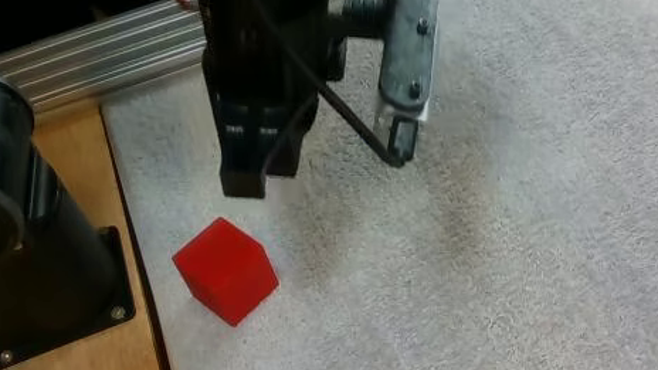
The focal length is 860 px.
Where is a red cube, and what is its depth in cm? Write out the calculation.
Location: (226, 271)
Endpoints: (196, 235), (258, 304)
Apparent size = sqrt((258 - 196)^2 + (304 - 235)^2) = 93 px
Physical size: about 5.4 cm
Depth = focal length * physical size / apparent size = 860 * 5.4 / 93 = 49.9 cm
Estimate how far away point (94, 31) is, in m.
0.685
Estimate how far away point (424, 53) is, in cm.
38.7
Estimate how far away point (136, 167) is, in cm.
60.7
